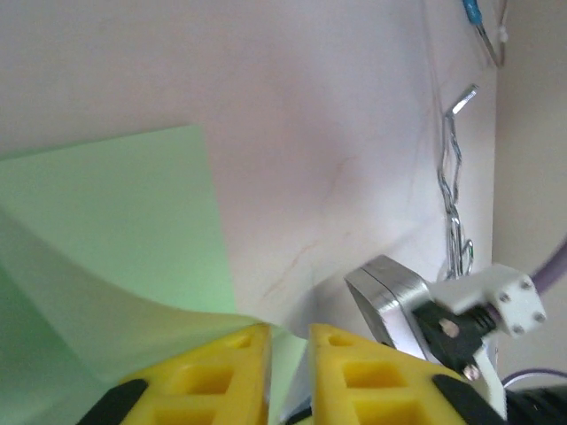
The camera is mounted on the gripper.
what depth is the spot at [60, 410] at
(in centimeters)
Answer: 9.6 cm
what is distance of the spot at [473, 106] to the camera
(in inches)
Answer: 15.6 in
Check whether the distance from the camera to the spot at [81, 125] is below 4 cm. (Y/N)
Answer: N
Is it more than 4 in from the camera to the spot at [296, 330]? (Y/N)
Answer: Y
